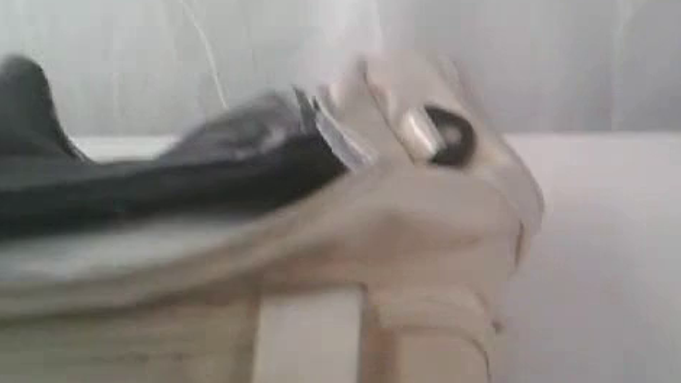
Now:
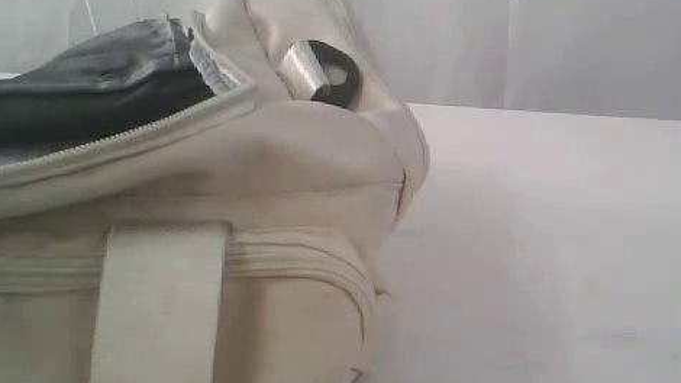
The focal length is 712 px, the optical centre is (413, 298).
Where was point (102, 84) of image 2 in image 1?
[239, 155]
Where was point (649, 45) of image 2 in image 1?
out of view
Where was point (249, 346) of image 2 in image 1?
out of view
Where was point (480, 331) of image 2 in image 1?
[600, 366]
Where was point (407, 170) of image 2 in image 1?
[524, 222]
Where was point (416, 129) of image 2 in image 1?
[529, 179]
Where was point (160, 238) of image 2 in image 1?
[304, 301]
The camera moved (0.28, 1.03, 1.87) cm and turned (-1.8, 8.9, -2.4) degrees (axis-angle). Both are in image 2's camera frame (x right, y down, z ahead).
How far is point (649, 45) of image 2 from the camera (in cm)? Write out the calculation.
Same point in image 1: out of view, so can't triangulate
Depth by eye ≈ 73.5 cm
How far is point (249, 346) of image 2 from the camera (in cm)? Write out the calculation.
Same point in image 1: out of view, so can't triangulate
Depth by eye ≈ 24.7 cm
